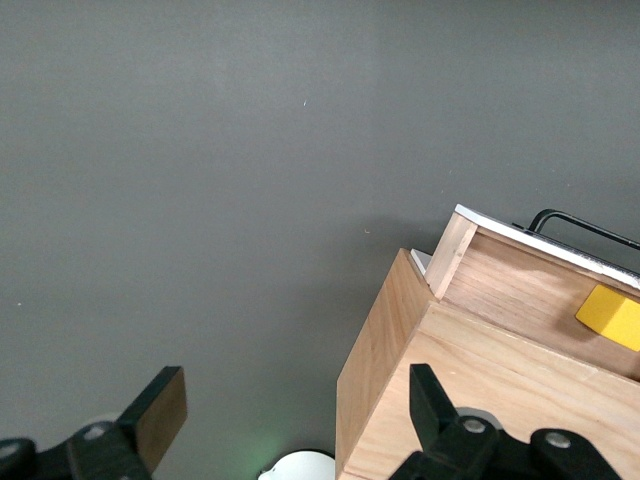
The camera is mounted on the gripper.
The lateral move that lines the hand up with the small yellow cube @ (607, 312) is 322 millimetres right.
The forward offset of the small yellow cube @ (607, 312) from the gripper's fingertips along the gripper's axis is 256 millimetres.
